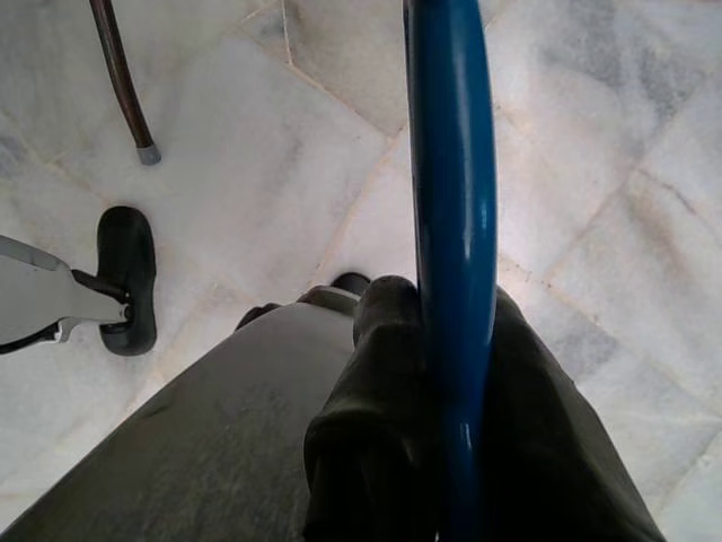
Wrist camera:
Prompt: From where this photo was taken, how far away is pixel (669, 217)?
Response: 57.9 cm.

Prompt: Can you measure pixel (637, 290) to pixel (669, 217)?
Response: 10.2 cm.

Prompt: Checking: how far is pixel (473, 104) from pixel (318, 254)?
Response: 50.9 cm.

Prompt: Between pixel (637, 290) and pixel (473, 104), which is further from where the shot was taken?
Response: Pixel (637, 290).

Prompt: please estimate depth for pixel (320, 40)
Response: 55.2 cm.

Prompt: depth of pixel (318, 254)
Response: 56.7 cm.

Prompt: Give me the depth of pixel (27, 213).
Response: 55.6 cm.

